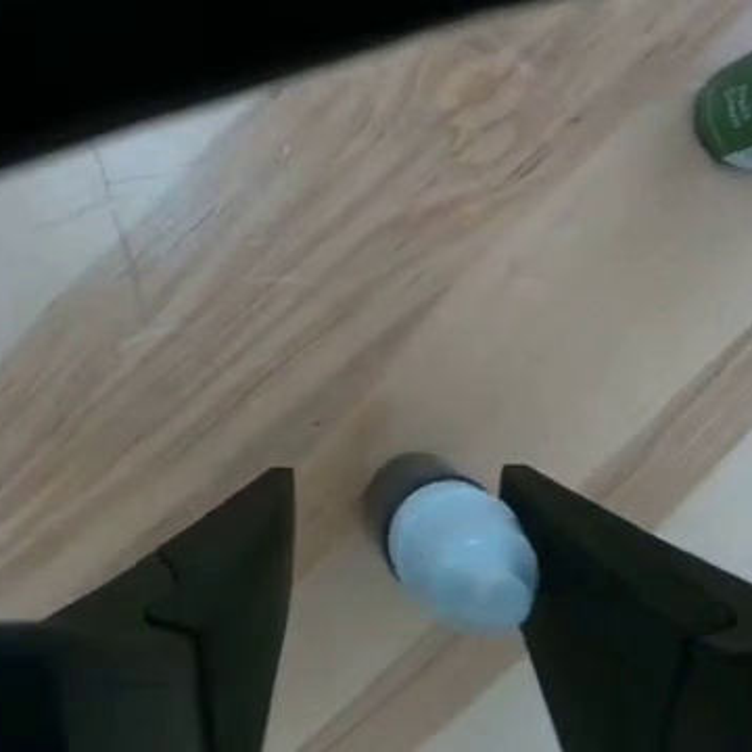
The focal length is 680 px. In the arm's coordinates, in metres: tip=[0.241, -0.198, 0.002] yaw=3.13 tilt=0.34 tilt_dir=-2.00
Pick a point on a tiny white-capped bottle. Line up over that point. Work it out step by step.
Tiny white-capped bottle: pixel (458, 548)
Where the gripper would land: (403, 500)
Error right in the picture ~ 0.002 m
Error up in the picture ~ -0.001 m
Picture right, in the arm's axes = (cos(yaw), sin(yaw)) = (cos(3.13), sin(3.13)) = (-1.000, 0.012)
Picture up, in the arm's axes = (-sin(yaw), cos(yaw)) = (-0.012, -1.000)
Move = error right * picture right + error up * picture up = 0.002 * (-1.000, 0.012) + (-0.001) * (-0.012, -1.000) = (-0.002, 0.001) m
Target = tip + move = (0.241, -0.198) + (-0.002, 0.001) = (0.239, -0.197) m
Distance to move = sqrt((-0.002)**2 + 0.001**2) = 0.002 m
Already lined up (within 0.02 m)? 0.002 < 0.02, so yes
